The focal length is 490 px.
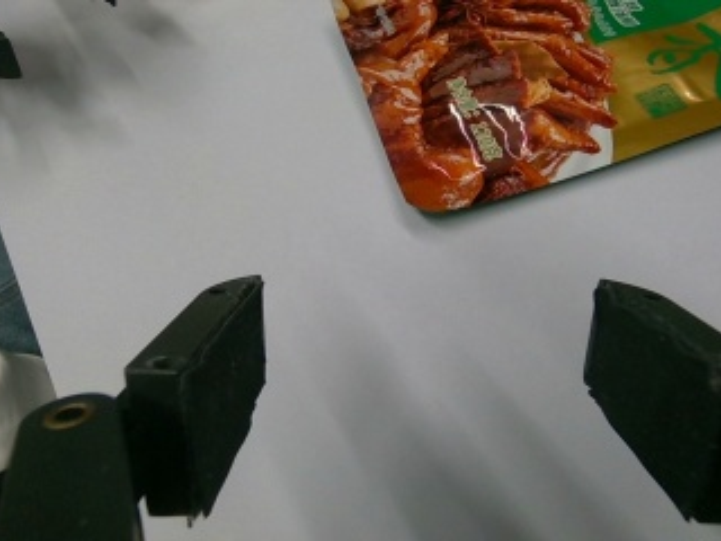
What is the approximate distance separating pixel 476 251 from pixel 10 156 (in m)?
0.245

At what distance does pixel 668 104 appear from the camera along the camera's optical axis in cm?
17.2

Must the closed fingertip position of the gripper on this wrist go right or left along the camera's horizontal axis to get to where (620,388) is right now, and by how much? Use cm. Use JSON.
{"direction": "right", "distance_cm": 3.3}

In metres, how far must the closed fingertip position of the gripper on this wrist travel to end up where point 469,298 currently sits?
0.045

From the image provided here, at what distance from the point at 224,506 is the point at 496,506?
7.2 cm

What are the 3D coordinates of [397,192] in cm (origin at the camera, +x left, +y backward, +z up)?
(-1.4, -18.3, 2.9)

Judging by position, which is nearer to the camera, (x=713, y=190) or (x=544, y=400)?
(x=544, y=400)

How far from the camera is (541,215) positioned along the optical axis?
0.162 m

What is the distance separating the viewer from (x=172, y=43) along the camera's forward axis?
0.288 m

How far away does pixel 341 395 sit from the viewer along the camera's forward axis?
5.65 inches

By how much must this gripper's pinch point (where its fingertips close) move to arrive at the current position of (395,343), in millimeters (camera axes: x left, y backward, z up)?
(2, -37, -16)

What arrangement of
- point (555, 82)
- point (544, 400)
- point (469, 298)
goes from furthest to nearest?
1. point (555, 82)
2. point (469, 298)
3. point (544, 400)

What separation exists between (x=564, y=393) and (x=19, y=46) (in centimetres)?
39.1

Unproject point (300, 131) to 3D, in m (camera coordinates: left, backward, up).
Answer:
(0.026, -0.216, 0.061)

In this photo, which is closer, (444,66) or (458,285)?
(458,285)

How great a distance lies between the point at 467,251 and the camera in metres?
0.161

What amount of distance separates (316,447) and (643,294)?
9.2 cm

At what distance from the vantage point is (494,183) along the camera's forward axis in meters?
0.168

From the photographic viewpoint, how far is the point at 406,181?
178 mm

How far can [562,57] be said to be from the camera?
19.0 cm

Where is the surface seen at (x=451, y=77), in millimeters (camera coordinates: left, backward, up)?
(-37, -198, 78)

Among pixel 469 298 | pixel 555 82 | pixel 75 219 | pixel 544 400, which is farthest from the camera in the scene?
pixel 75 219

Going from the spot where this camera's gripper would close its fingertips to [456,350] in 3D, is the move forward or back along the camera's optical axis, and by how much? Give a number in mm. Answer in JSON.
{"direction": "forward", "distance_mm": 31}

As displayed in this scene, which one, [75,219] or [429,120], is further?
[75,219]

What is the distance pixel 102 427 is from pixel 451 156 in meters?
0.147

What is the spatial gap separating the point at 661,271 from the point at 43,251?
9.17 inches

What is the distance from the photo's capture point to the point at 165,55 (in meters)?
0.283
